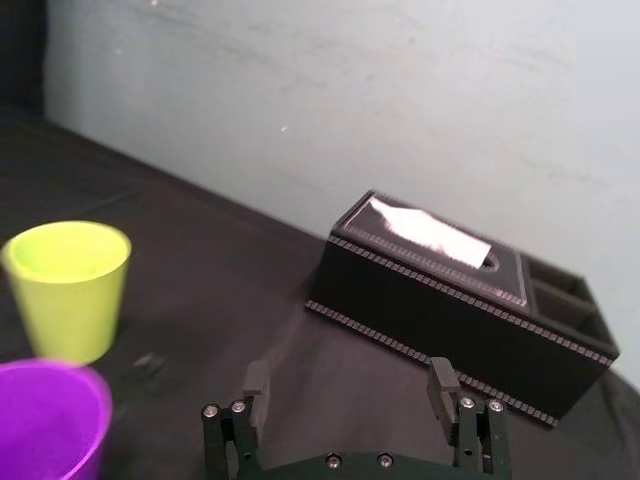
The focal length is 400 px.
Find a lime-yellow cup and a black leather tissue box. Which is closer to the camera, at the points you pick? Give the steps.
Lime-yellow cup: pixel (65, 267), depth ≈ 27.0 cm
Black leather tissue box: pixel (430, 287), depth ≈ 32.1 cm
Depths: 27.0 < 32.1
Closer to the camera: lime-yellow cup
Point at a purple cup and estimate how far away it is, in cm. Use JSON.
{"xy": [54, 404], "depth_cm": 18.0}
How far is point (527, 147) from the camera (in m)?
0.613
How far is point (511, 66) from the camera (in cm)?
58.1
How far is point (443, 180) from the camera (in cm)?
68.0
